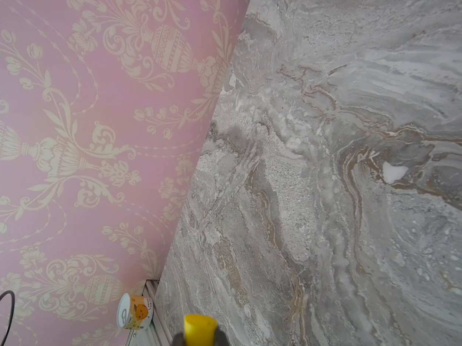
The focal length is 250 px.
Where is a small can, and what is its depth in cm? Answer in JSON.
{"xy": [134, 315], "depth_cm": 58.1}
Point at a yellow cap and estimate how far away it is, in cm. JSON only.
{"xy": [201, 326], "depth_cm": 9.2}
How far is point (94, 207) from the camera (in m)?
0.568
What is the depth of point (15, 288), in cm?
54.8
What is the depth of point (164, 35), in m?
0.528
